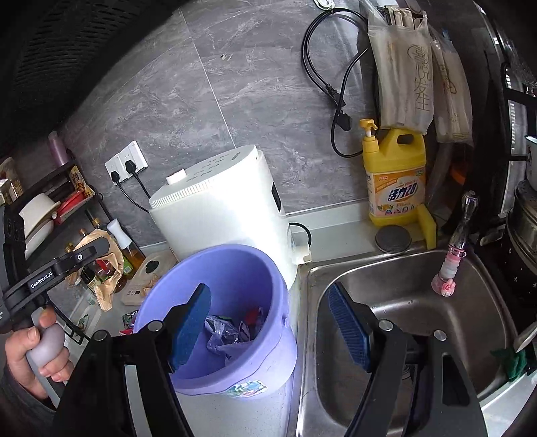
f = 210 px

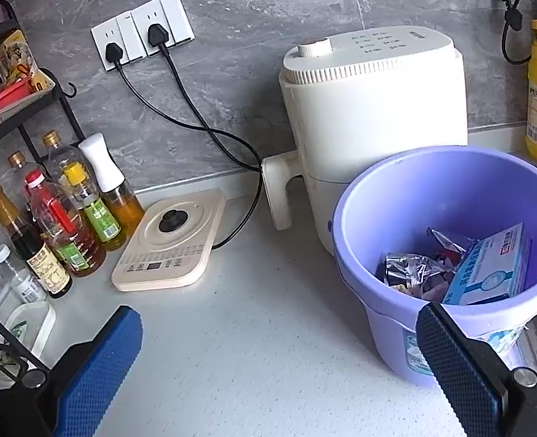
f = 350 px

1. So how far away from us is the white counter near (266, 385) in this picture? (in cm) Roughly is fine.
34cm.
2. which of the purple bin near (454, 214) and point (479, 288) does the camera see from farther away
The purple bin near (454, 214).
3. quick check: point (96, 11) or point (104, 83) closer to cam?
Point (96, 11).
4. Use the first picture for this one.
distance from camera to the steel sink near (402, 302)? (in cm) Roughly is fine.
39cm.
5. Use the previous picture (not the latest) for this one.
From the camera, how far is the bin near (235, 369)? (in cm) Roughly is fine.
13cm.
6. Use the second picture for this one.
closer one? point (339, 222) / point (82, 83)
Point (339, 222).
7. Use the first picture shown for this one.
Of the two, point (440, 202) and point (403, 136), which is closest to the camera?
Point (403, 136).
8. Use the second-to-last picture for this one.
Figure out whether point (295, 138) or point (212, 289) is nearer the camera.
Point (212, 289).
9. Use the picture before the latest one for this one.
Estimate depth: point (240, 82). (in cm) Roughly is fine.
35cm.
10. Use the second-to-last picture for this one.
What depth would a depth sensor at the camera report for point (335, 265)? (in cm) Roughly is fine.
40cm.
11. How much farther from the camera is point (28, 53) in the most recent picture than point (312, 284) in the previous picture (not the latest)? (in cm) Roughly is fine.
10cm.
